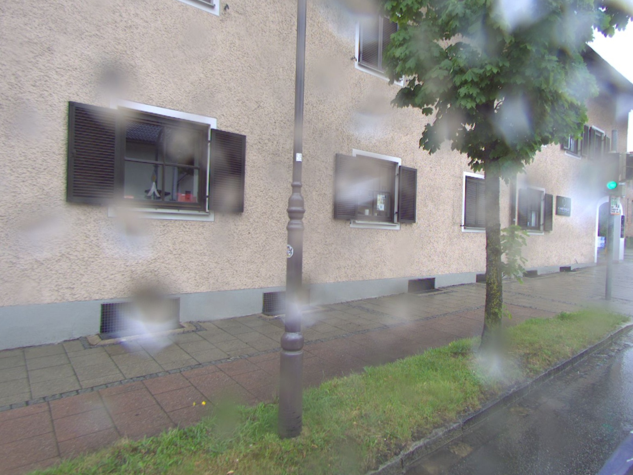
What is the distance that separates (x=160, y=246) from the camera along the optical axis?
5465mm

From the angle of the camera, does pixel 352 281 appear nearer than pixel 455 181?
Yes

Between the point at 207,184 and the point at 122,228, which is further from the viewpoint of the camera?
the point at 207,184

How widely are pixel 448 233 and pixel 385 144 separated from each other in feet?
9.39

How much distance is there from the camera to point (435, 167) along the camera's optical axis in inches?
359

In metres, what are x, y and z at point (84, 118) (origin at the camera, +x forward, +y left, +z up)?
(4.78, 2.74, 1.35)

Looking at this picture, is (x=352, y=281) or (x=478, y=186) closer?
(x=352, y=281)

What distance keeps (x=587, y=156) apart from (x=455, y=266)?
898 centimetres

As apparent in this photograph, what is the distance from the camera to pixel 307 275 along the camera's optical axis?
6.98 metres

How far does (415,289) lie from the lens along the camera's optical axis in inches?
355

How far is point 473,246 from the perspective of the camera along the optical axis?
10.2 m

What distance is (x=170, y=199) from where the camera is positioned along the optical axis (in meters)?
5.60

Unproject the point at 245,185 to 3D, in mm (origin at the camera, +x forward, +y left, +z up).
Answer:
(6232, 1086, 772)

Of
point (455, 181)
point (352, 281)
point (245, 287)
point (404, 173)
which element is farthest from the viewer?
point (455, 181)

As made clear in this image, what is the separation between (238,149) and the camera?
599cm

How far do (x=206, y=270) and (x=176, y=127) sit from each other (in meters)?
2.00

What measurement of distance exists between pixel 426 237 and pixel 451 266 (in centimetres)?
121

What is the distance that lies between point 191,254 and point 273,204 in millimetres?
1520

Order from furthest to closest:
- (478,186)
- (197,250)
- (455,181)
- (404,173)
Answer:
(478,186), (455,181), (404,173), (197,250)

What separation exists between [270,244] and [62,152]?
120 inches

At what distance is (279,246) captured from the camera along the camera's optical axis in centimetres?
662

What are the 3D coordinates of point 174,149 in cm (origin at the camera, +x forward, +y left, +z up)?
(865, 303, 183)

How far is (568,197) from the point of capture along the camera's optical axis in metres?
13.7
